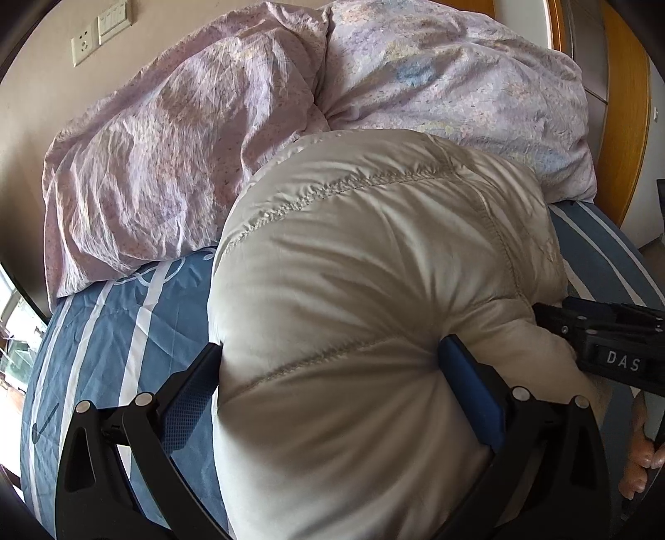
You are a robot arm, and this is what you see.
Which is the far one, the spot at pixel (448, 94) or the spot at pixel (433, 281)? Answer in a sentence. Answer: In this photo, of the spot at pixel (448, 94) and the spot at pixel (433, 281), the more distant one is the spot at pixel (448, 94).
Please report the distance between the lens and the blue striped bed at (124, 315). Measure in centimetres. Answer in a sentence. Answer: From where the picture was taken, the blue striped bed at (124, 315) is about 25.4cm away.
